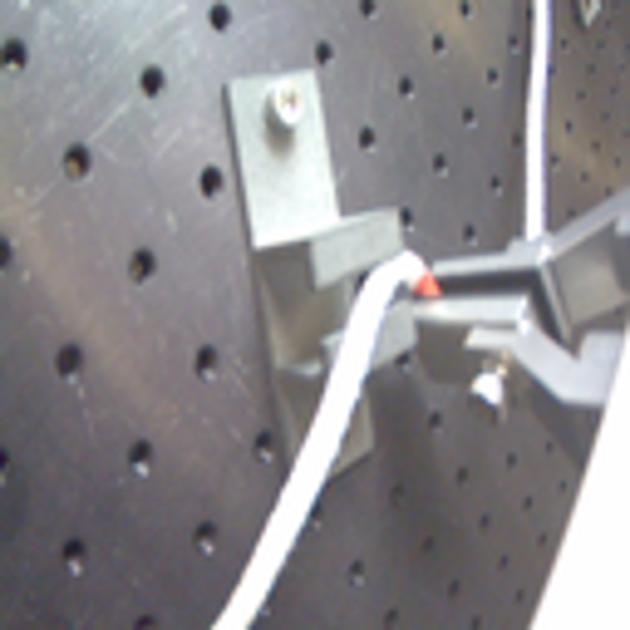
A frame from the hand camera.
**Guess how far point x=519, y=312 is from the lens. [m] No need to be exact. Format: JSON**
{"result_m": 0.11}

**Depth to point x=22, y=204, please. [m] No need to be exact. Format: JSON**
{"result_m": 0.10}

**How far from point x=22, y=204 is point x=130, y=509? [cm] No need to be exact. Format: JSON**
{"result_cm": 6}

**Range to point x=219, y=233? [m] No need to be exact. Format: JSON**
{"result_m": 0.13}

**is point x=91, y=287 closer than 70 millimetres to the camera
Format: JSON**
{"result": false}

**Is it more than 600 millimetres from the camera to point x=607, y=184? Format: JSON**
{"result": false}

